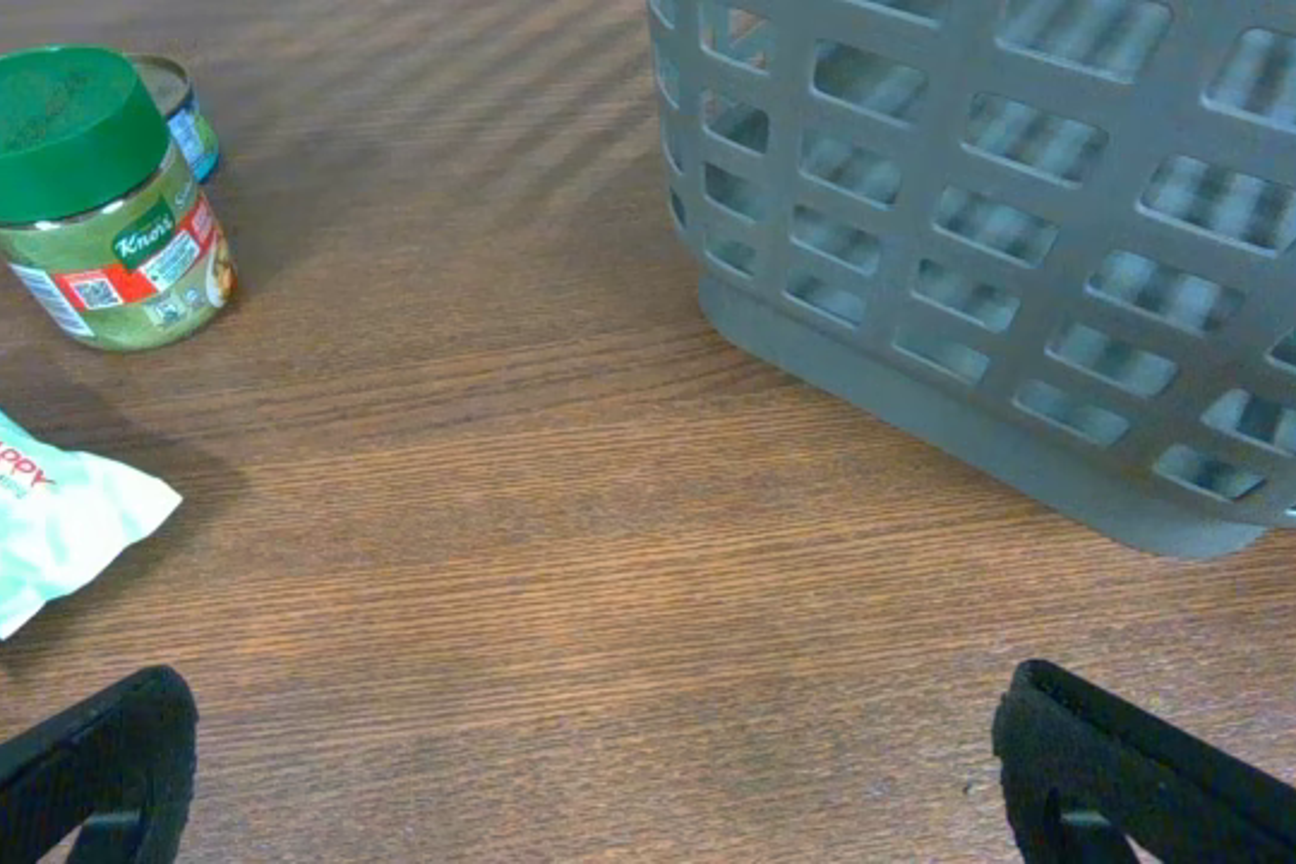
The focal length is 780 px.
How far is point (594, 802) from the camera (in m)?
0.193
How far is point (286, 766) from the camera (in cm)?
20.0
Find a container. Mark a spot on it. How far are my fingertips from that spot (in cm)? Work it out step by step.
Where the fingertips would meet: pixel (616, 708), depth ≈ 9.5 cm
Container: pixel (37, 133), depth ≈ 23.1 cm
Forward = object depth - fingertip depth = 23.1 - 9.5 = 13.6 cm
Right of the fingertips ≈ -17.5 cm
Down from the fingertips ≈ -12.3 cm
Straight-line distance = √(forward² + right² + down²) = √(13.6² + (-17.5)² + (-12.3)²) = 25.3 cm
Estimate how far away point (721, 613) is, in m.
0.222
